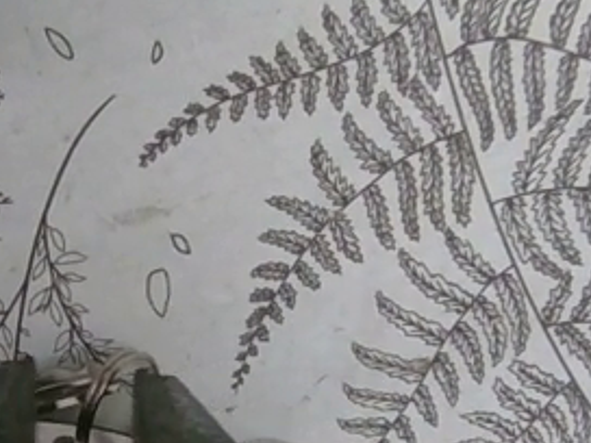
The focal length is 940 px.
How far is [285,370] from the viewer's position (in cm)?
16.3

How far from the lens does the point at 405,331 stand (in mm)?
163

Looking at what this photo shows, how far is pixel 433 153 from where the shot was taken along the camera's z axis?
0.153m

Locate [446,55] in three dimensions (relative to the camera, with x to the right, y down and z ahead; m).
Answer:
(0.021, -0.024, 0.148)

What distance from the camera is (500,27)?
148 mm

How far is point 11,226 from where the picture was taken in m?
0.148

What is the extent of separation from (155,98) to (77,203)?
2.1 centimetres

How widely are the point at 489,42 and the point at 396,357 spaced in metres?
0.053

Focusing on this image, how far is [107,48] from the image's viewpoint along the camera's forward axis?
141 mm

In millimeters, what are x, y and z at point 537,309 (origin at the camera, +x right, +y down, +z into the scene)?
(39, 15, 165)

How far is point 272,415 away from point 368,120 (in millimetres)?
54

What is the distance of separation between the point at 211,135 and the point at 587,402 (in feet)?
0.263

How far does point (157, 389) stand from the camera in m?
0.128

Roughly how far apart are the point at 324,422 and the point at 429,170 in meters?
0.047

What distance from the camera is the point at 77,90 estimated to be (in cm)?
14.2

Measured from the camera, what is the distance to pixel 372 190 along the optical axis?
0.505ft

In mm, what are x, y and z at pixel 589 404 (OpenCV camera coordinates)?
(49, 32, 172)

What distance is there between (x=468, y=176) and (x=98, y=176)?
0.189 ft
